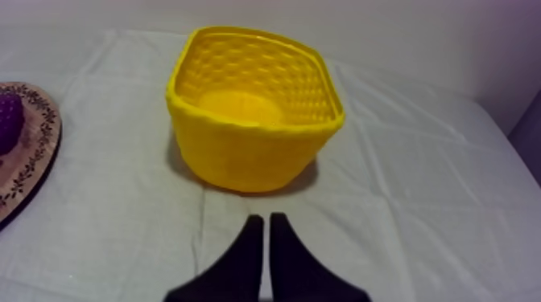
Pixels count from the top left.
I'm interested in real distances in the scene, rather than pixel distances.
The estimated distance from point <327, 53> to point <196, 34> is 363 mm.
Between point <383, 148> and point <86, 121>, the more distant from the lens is point <383, 148>.
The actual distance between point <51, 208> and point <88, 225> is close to 52 mm.
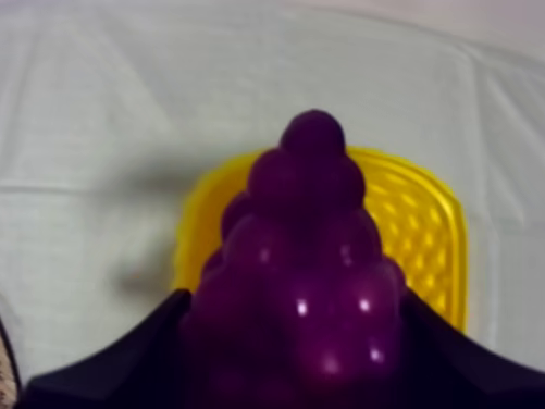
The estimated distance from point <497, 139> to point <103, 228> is 378 mm.
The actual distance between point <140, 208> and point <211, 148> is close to 75 mm.
